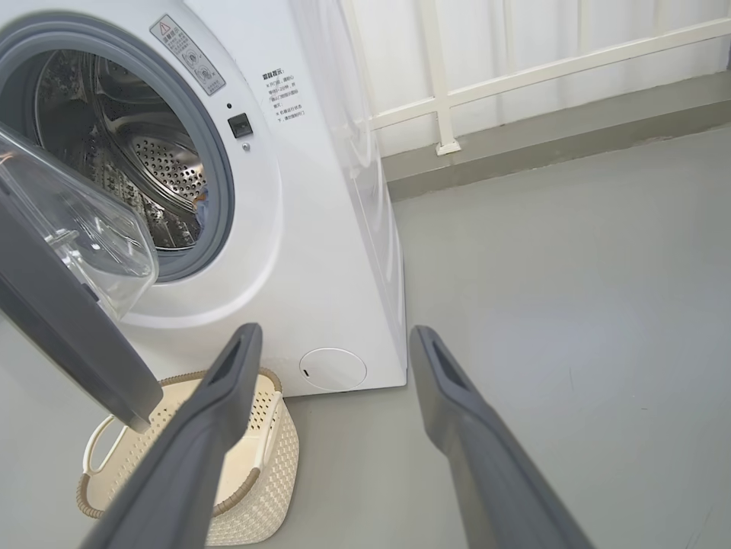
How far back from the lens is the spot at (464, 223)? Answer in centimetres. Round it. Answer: 96
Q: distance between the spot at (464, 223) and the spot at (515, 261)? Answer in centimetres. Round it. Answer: 21
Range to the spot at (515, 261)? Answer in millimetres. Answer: 794
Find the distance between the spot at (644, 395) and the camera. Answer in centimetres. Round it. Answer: 50
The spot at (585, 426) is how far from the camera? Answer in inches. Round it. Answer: 19
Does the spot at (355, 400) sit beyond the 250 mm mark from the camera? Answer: yes
